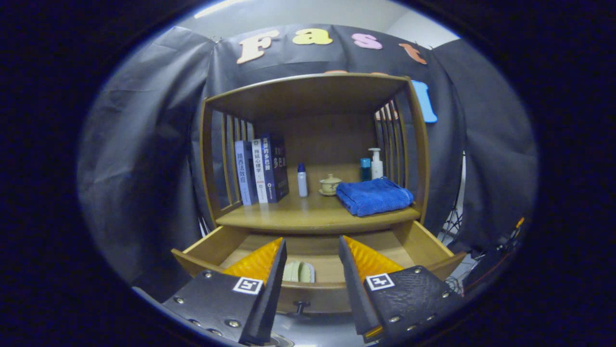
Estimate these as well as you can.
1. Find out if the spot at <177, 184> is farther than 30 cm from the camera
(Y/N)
Y
